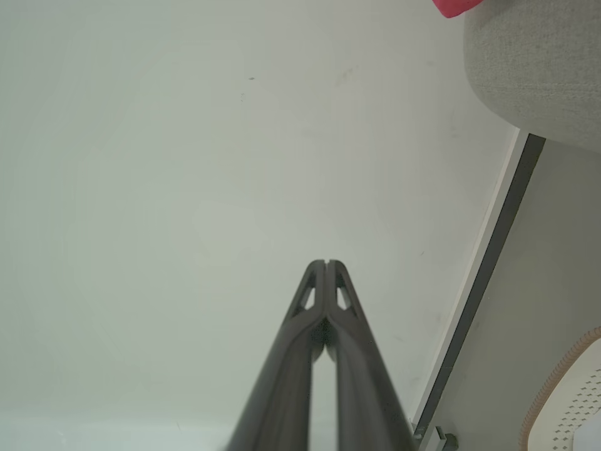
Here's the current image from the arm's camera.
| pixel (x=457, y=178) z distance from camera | 630mm. |
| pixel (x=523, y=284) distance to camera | 618mm. |
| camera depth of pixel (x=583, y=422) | 368mm. |
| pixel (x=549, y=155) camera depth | 581mm. |
